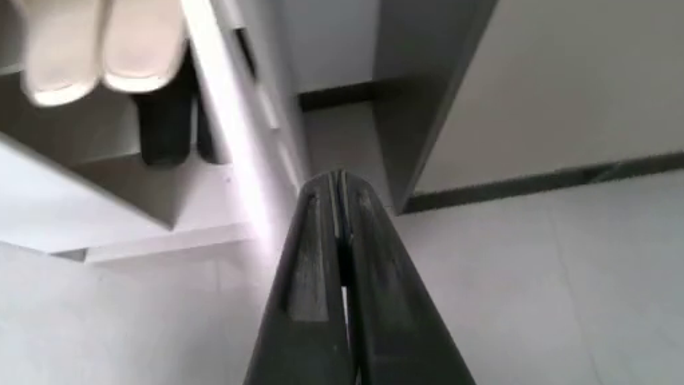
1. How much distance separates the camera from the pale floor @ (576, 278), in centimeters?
Approx. 102.1 cm.
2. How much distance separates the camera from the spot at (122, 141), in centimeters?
Approx. 67.0 cm.
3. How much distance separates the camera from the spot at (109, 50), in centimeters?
Approx. 40.6 cm.
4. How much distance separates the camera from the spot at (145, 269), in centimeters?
Approx. 105.5 cm.
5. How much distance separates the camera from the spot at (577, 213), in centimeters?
Approx. 105.2 cm.
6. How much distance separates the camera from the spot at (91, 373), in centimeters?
Approx. 99.6 cm.
